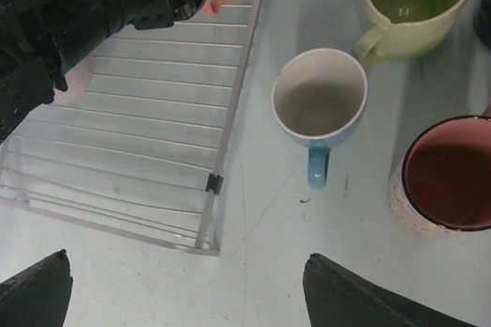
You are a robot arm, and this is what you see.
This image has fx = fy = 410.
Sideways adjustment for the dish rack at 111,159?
left: 10.4 centimetres
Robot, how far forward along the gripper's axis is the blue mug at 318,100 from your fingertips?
28.6 centimetres
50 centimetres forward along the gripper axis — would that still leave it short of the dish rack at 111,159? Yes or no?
no
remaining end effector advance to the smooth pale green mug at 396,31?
27.3 centimetres
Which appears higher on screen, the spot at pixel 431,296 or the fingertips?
the fingertips
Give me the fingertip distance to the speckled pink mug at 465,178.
36.2 centimetres
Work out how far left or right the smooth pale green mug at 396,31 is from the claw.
right: 18.6 centimetres
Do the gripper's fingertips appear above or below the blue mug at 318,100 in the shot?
below
